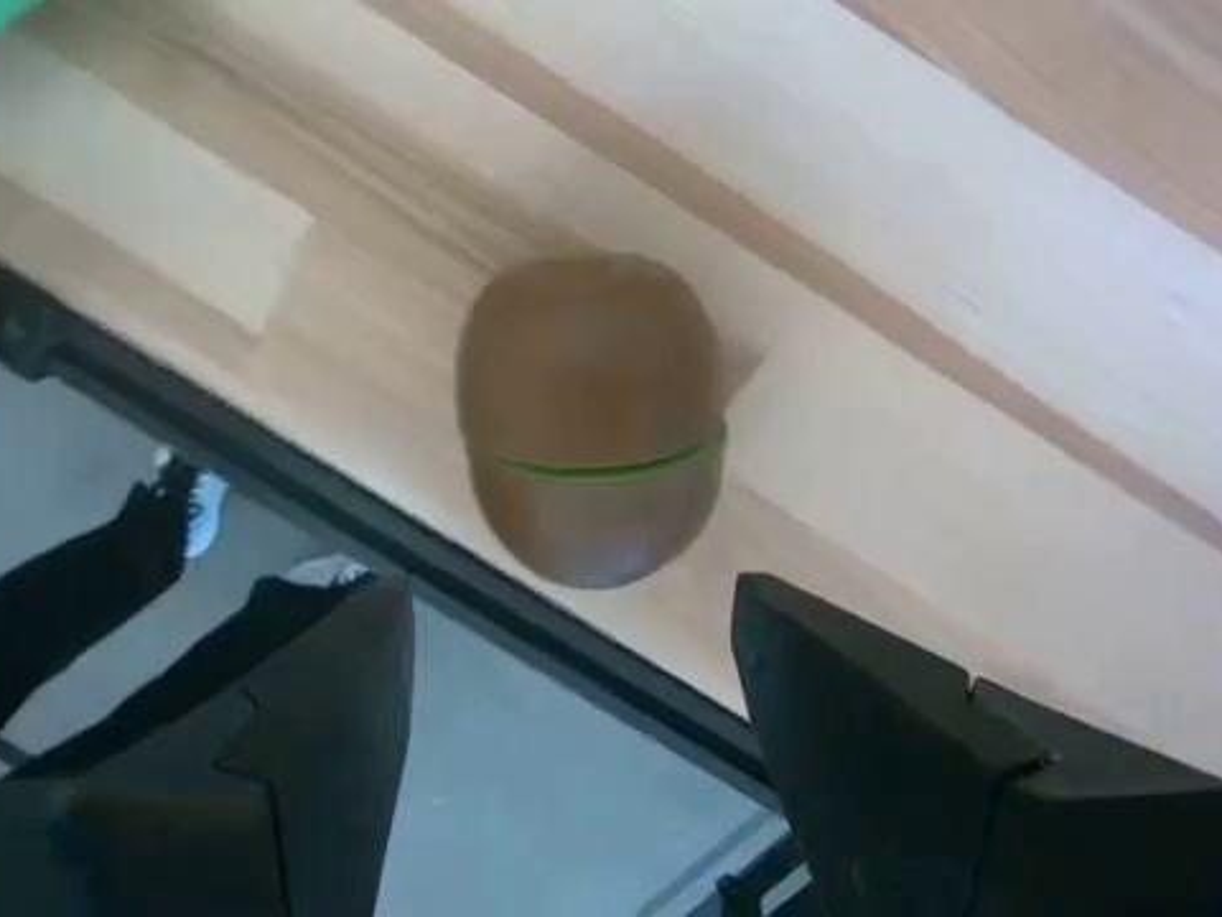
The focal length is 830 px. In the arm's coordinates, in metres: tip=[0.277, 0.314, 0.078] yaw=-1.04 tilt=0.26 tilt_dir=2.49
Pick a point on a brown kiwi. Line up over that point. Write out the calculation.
Brown kiwi: at (589, 416)
Where the gripper would land: (612, 471)
Gap right in the picture ≈ -0.005 m
Gap up in the picture ≈ 0.009 m
Picture right, in the arm's axes = (cos(yaw), sin(yaw)) = (cos(-1.04), sin(-1.04)) = (0.506, -0.862)
Picture up, in the arm's axes = (-sin(yaw), cos(yaw)) = (0.862, 0.506)
Move = gap right × picture right + gap up × picture up = -0.005 × (0.506, -0.862) + 0.009 × (0.862, 0.506) = (0.005, 0.009) m
Target = tip + move = (0.277, 0.314) + (0.005, 0.009) = (0.282, 0.323) m
Distance to move = √(0.005² + 0.009²) = 0.010 m
Lined up already (within 0.02 m)? 0.010 < 0.02, so yes
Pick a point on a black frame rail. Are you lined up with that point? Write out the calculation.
Black frame rail: at (316, 485)
Where the gripper would land: (612, 471)
Gap right in the picture ≈ -0.079 m
Gap up in the picture ≈ -0.034 m
Picture right, in the arm's axes = (cos(yaw), sin(yaw)) = (cos(-1.04), sin(-1.04)) = (0.506, -0.862)
Picture up, in the arm's axes = (-sin(yaw), cos(yaw)) = (0.862, 0.506)
Move = gap right × picture right + gap up × picture up = -0.079 × (0.506, -0.862) + (-0.034) × (0.862, 0.506) = (-0.069, 0.051) m
Target = tip + move = (0.277, 0.314) + (-0.069, 0.051) = (0.208, 0.365) m
Distance to move = √((-0.069)² + 0.051²) = 0.086 m
Lined up (within 0.02 m)? 0.086 ≥ 0.02, so no
